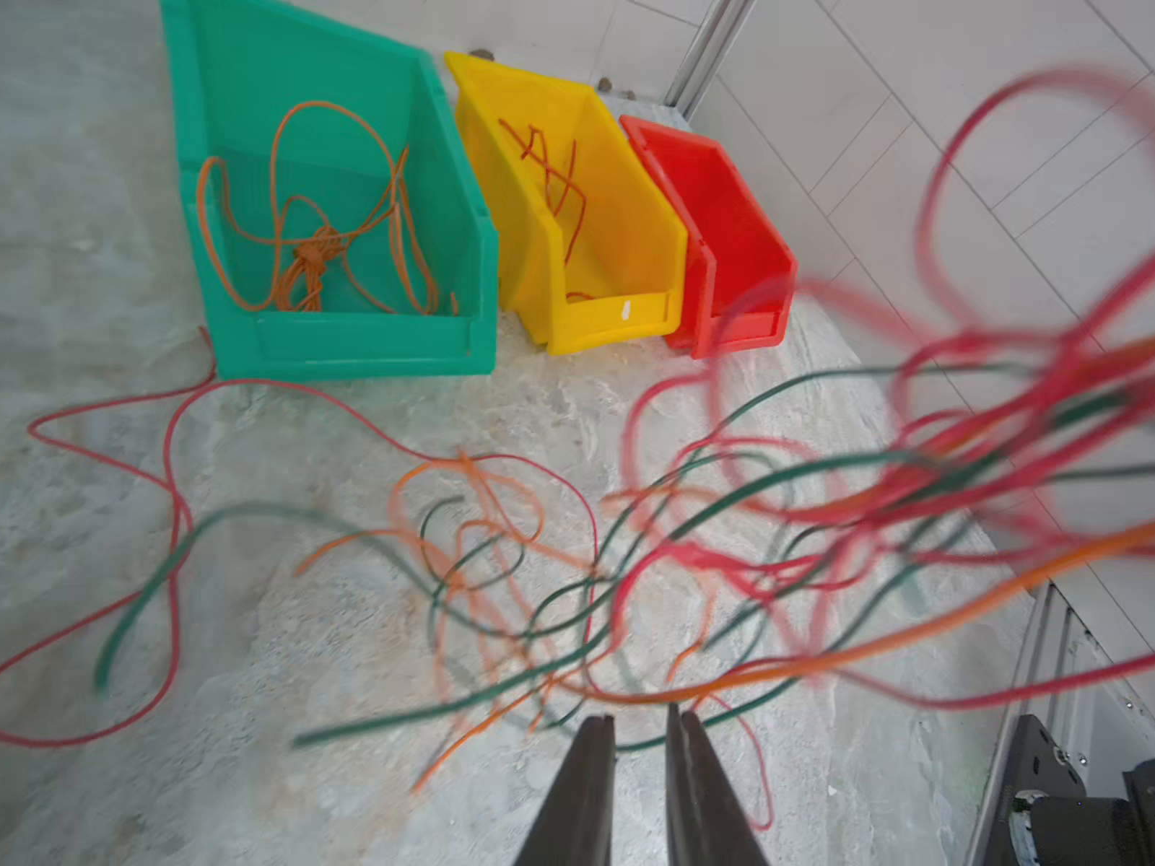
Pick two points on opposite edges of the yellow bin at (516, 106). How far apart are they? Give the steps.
Real size ≈ 18.4 cm
Edge pixels: (547, 77), (611, 342)
Size in pixels = √((611 − 547)² + (342 − 77)²) = 273 px
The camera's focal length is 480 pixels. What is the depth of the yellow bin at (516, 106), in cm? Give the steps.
Depth = focal length × real size / size in pixels = 480 × 18.4 / 273 = 32.4 cm
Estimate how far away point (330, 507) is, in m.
0.224
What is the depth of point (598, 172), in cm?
37.2
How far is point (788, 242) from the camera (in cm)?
63.0
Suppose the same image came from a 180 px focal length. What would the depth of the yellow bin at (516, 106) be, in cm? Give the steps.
Depth = focal length × real size / size in pixels = 180 × 18.4 / 273 = 12.1 cm
